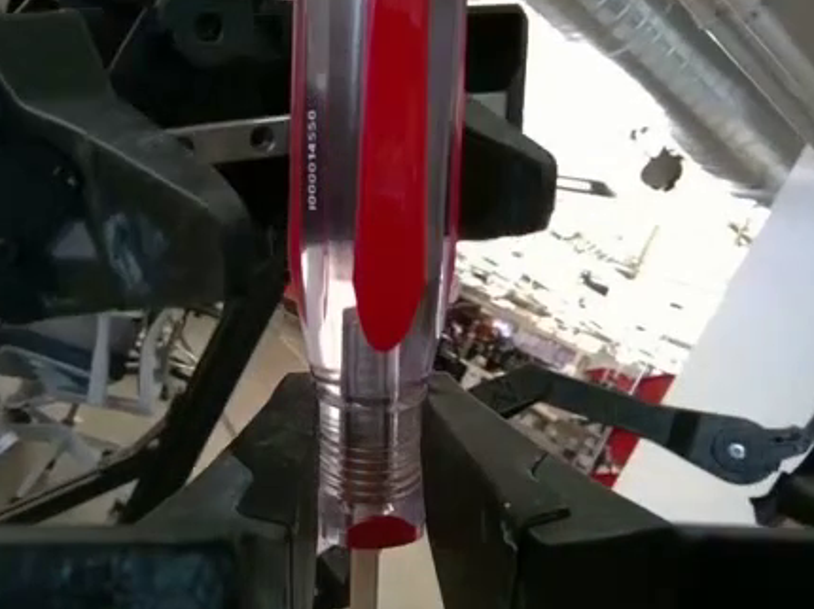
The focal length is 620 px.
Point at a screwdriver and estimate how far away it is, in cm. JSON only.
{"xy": [379, 0], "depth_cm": 7.1}
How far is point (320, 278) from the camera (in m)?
0.08
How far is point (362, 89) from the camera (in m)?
0.07
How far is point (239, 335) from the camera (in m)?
0.59
